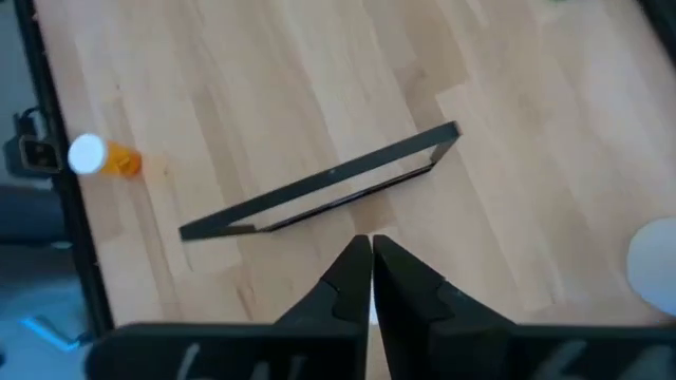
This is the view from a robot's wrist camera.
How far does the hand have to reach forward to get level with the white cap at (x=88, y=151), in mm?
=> 284
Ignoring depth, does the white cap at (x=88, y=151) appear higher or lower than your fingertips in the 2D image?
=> higher
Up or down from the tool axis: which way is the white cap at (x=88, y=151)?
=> down
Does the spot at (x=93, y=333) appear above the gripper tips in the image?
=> no
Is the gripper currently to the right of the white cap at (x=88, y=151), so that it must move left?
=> yes
